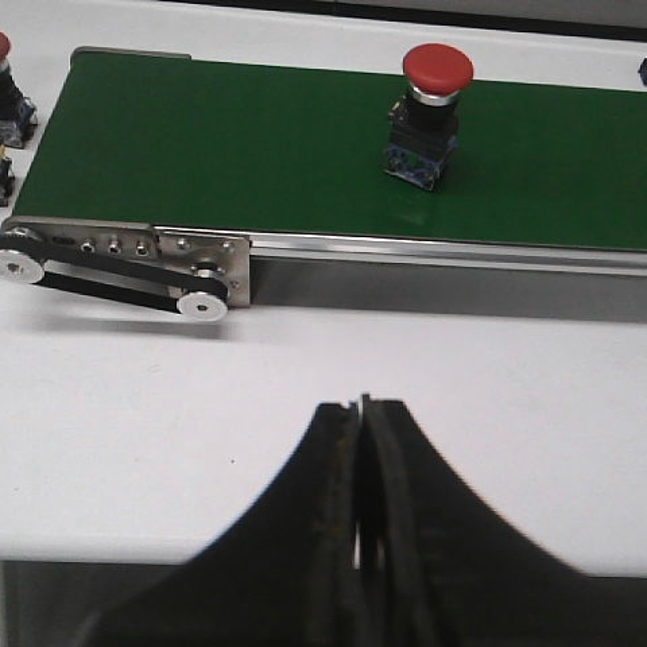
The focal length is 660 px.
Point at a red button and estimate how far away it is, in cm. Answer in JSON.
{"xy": [438, 68], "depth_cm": 34.8}
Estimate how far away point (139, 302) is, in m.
0.38
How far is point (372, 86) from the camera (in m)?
0.45
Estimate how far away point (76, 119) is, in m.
0.41
